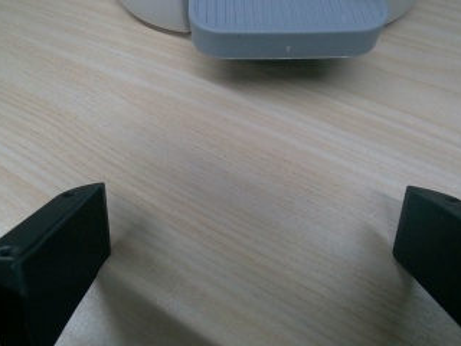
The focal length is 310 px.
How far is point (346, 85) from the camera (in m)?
0.132
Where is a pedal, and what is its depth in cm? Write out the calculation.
Location: (285, 26)
Opposite edges: (192, 29), (381, 29)
Span in pixels = 381 - 192 = 189 px
Real span ~ 6.1 cm
Depth = focal length * real span / span in pixels = 310 * 6.1 / 189 = 10.0 cm
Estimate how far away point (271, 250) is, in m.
0.100
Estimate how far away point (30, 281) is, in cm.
5.1
